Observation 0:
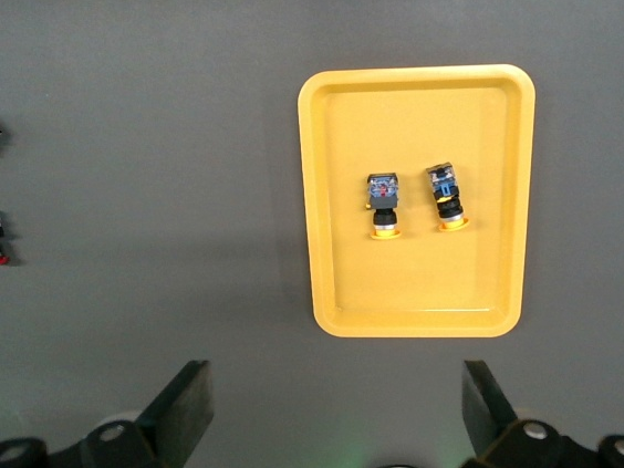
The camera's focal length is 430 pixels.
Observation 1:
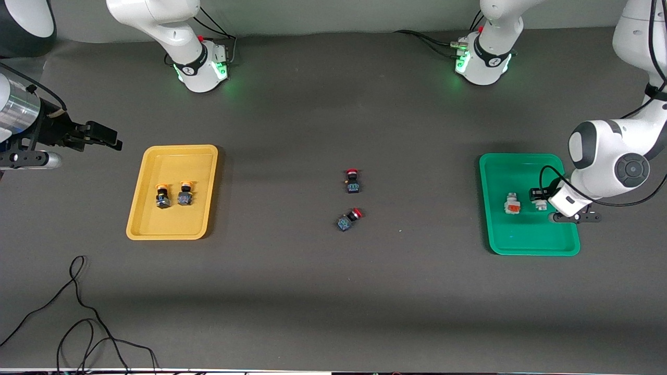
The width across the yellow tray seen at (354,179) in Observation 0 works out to 26.6 cm.
